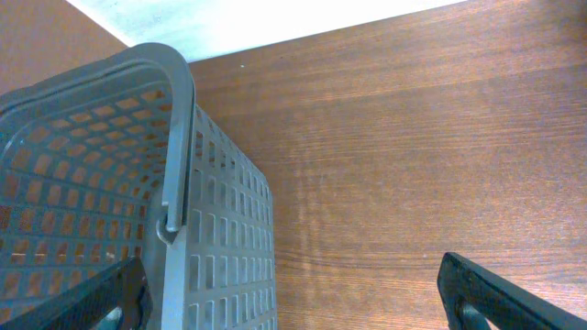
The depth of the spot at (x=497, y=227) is 37.4 cm.
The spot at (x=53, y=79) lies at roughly 29.9 cm from the camera.
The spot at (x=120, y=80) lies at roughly 28.1 cm from the camera.
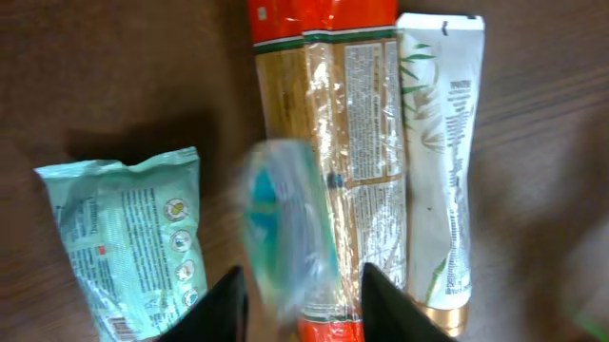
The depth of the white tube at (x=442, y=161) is 18.4 cm.
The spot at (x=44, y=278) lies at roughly 20.8 cm from the camera.
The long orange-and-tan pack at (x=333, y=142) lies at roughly 16.7 cm from the camera.
